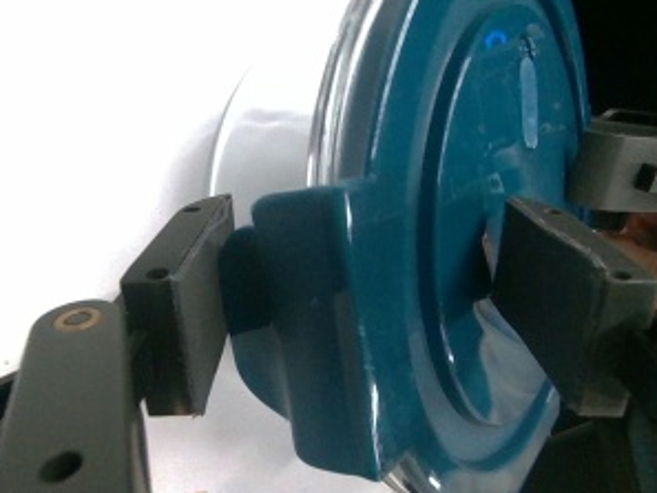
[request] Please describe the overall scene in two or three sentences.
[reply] A glossy teal, rounded object resembling a lid, with a protruding tab and a shiny rim, is positioned between two dark gripper jaws. The background is bright white on the left, while the upper right corner is very dark. Reflections are visible across the smooth teal surface.
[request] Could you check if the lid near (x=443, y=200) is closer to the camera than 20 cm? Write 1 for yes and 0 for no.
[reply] 1
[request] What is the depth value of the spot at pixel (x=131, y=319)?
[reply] Looks like 7.6 cm.
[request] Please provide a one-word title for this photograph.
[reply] Grasp
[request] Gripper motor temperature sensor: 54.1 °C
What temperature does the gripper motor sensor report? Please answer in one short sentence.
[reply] The gripper motor sensor reports a temperature of 54.1 °C.
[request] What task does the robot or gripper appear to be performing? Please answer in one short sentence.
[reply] It appears to be grasping or handling a lid.
